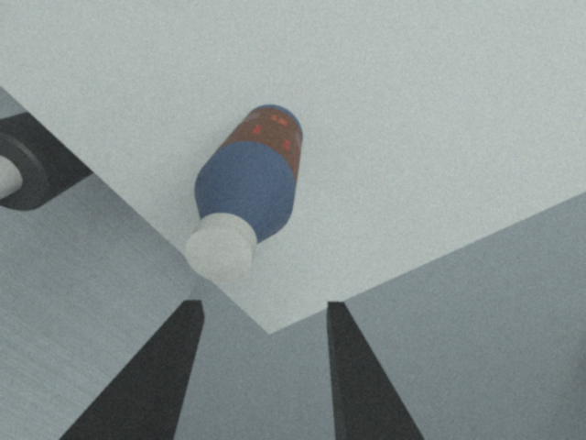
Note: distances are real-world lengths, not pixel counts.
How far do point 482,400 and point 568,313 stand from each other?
2.565 feet

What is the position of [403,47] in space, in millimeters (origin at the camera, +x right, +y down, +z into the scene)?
(87, -136, 249)

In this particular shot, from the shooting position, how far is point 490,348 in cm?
167.5

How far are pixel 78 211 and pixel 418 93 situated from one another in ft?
2.14

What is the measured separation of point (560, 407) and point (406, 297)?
1346mm

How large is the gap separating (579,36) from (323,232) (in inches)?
10.23

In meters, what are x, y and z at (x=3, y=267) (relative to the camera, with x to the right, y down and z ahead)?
(-0.441, 0.072, 0.480)

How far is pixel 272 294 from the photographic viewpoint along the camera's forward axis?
1.305 feet

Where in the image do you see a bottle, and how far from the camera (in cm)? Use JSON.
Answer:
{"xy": [245, 192], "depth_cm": 15.6}

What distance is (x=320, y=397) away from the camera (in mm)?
2019

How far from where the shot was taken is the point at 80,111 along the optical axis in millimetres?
294

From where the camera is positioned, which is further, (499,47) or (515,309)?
(515,309)

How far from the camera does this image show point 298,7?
24.1 centimetres

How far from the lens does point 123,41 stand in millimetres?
261

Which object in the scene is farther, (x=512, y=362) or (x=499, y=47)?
(x=512, y=362)

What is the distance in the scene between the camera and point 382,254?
0.35 m

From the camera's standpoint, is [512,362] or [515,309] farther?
[512,362]

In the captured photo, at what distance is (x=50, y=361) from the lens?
1.545ft
